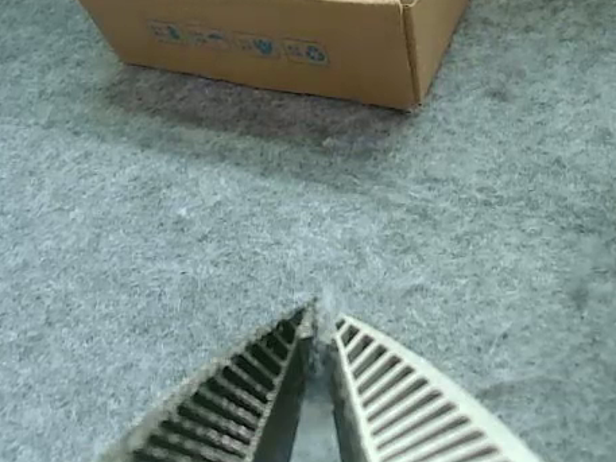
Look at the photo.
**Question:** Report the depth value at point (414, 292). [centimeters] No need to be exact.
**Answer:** 20 cm

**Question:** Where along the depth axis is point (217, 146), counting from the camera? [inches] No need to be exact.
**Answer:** 10 in

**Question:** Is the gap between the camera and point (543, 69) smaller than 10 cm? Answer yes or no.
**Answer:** no

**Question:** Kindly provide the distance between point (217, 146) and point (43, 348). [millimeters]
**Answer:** 99 mm

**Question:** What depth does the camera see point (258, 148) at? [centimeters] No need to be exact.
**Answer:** 25 cm

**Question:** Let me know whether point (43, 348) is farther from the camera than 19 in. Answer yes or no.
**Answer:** no

